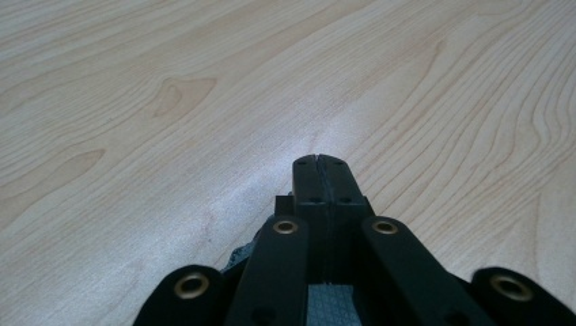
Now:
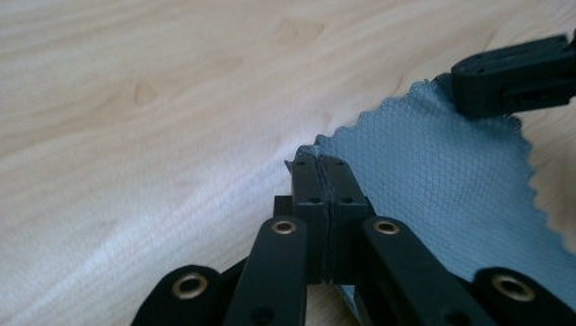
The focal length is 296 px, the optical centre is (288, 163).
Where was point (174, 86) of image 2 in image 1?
[8, 208]
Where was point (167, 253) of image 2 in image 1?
out of view
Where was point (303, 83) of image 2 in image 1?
[182, 171]
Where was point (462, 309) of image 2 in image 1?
on the gripper
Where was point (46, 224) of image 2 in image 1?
out of view
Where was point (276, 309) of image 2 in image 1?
on the gripper
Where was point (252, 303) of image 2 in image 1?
on the gripper
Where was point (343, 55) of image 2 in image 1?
[238, 117]
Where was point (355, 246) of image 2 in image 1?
on the gripper
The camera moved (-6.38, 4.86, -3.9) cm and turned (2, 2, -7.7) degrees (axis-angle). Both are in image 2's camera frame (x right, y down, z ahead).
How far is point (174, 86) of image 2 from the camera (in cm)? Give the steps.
In image 1: (8, 208)
Lens distortion: small
With the camera's turn undone = (8, 208) rotated by (-2, -2, 7.7) degrees = (-18, 180)
Shift in x = -18 - 174 = -192 px
Pixels from centre = -18 - 288 = -306 px
Depth = (focal length * move right - pixels from centre * move ahead) / shift = (296 * (-6.38) - (-306) * (-3.9)) / (-192) = (-1888.48 - 1193.4) / (-192) = -3081.88 / (-192) = 16.1 cm
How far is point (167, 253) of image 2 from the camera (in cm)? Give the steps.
In image 1: out of view, so can't triangulate
Depth: about 11.9 cm
